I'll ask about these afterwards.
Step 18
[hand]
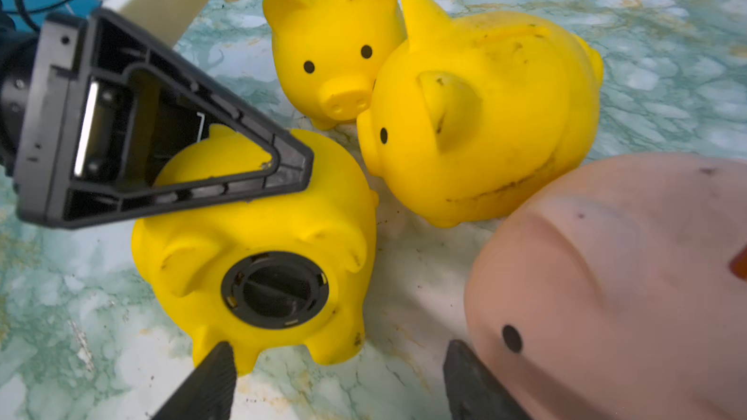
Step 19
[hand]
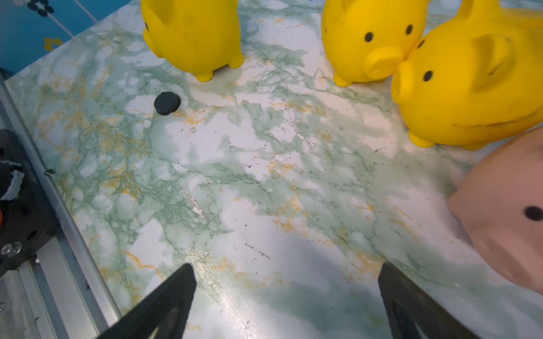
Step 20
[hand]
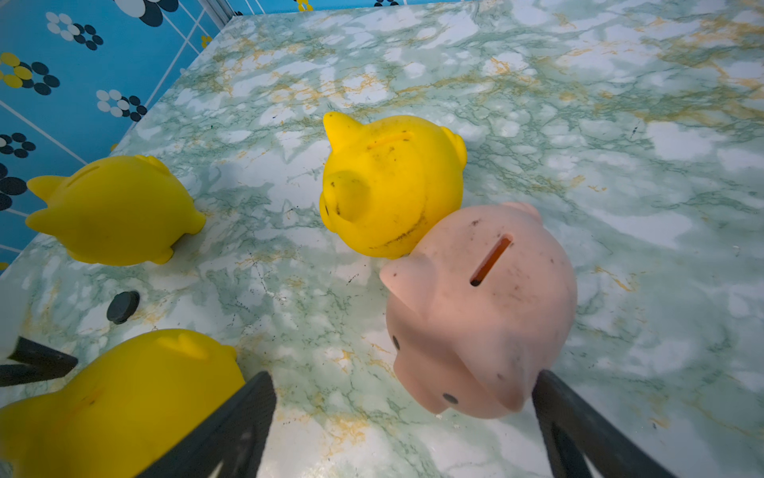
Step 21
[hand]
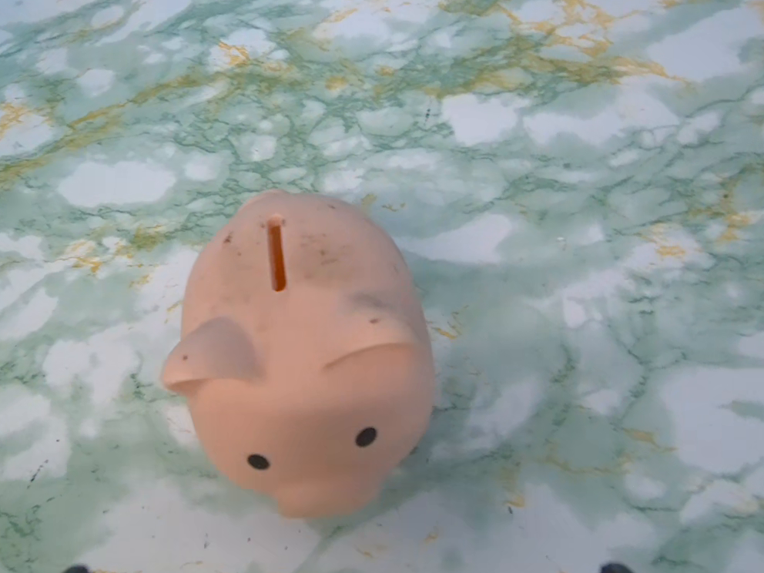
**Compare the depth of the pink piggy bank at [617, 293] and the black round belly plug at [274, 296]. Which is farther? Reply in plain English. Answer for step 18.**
Looking at the pink piggy bank at [617, 293] and the black round belly plug at [274, 296], the one further back is the black round belly plug.

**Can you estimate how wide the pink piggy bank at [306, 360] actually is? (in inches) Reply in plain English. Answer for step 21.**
The pink piggy bank at [306, 360] is roughly 4.1in across.

